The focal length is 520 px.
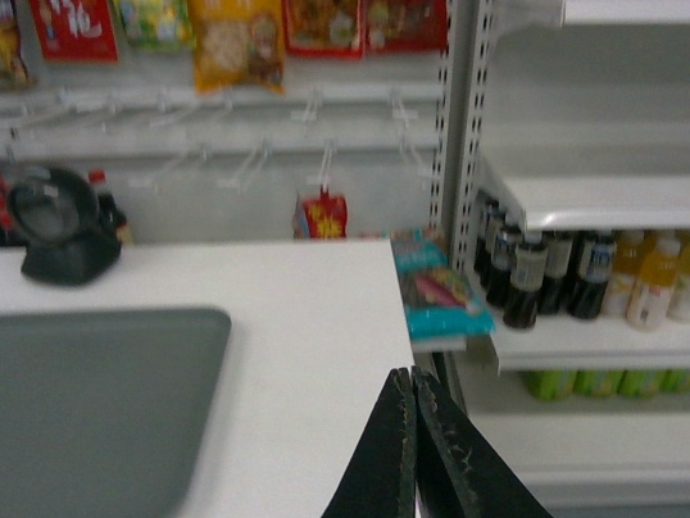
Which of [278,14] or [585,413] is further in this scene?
[585,413]

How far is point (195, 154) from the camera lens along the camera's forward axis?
3.501 ft

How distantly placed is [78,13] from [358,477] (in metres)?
1.051

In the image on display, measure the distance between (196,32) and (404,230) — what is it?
0.568 m

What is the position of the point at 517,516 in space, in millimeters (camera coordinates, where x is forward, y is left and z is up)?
(64, -22, -33)

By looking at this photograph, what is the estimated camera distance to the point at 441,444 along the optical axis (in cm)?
7.7

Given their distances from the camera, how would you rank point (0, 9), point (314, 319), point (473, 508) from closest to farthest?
point (473, 508) < point (314, 319) < point (0, 9)

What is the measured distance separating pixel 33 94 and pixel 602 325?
3.838 feet

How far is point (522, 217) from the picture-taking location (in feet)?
2.677

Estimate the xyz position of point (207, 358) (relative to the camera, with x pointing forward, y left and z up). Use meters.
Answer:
(0.484, 0.128, -0.093)

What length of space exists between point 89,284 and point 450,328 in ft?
1.837

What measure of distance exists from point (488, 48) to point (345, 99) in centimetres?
28.7

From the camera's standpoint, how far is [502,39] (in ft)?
3.210

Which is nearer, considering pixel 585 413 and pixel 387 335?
pixel 387 335

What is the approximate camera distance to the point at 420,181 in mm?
1110

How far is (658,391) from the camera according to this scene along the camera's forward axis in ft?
3.740

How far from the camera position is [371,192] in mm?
1118

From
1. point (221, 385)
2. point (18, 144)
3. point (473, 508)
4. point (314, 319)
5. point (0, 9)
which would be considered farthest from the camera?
point (18, 144)

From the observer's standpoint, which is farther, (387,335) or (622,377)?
(622,377)

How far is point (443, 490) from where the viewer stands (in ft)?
0.244

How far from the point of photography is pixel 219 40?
0.924 m

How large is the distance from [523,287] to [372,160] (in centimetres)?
40.0

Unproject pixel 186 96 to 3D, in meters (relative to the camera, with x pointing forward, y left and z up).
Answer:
(0.998, 0.301, 0.309)
